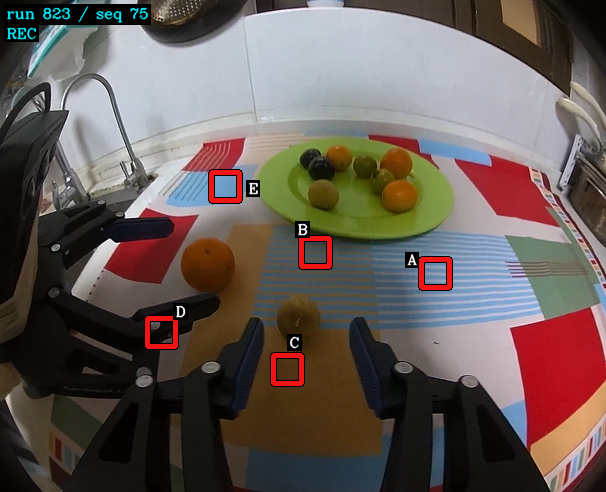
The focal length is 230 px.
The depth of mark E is 0.27 meters.
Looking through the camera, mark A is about 0.17 meters away.
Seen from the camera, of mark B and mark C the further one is mark B.
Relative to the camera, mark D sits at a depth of 0.09 meters.
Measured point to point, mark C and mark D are 0.07 meters apart.
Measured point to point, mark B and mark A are 0.10 meters apart.
